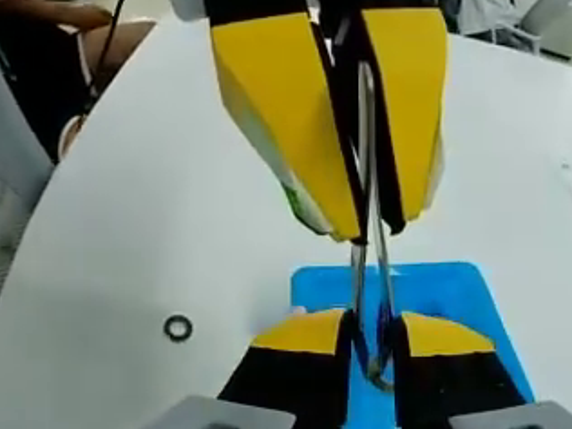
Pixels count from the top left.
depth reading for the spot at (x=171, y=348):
9.0 inches.
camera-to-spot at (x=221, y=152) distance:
14.3 inches.
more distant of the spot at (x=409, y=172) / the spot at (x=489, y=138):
The spot at (x=489, y=138).
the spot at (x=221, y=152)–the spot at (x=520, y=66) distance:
27.8 inches.
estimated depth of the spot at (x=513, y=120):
19.2 inches.
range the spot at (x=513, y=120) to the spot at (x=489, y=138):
3.7 inches.
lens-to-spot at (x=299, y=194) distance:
3.1 inches.
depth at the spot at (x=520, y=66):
26.8 inches.
